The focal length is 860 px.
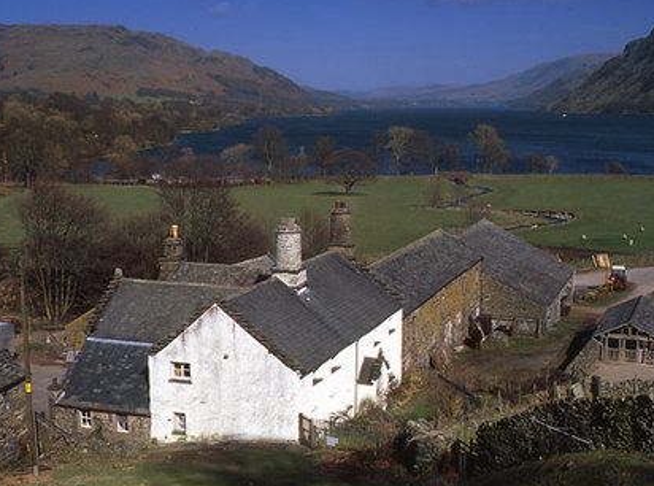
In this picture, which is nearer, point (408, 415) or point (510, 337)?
point (408, 415)

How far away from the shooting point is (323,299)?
30.4 meters

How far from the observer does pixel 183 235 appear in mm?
54899

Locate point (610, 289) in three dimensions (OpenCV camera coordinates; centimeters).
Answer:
(1762, 294, 5415)

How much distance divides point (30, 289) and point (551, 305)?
2955 centimetres

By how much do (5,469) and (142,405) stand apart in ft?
14.9

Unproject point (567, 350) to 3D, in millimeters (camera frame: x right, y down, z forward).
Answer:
(11122, 4978, 40093)

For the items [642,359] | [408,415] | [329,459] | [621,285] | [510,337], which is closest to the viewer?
[329,459]

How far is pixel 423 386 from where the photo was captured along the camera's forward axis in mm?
34486

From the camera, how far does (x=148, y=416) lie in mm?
27210

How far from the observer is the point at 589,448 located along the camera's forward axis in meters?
19.7

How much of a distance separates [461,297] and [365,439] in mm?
17747

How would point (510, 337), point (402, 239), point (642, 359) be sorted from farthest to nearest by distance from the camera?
point (402, 239), point (510, 337), point (642, 359)

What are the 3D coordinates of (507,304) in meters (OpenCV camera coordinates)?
(9.16, 3.13, 44.03)

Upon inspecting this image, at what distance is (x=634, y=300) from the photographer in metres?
39.5

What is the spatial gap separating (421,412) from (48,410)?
13234 millimetres

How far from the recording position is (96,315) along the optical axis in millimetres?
32197

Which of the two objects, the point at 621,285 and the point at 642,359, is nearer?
the point at 642,359

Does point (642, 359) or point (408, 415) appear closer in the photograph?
point (408, 415)

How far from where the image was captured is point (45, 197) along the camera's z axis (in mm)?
49602

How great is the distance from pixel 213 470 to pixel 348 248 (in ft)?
47.6

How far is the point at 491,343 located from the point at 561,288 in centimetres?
662

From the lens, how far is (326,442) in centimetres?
2536
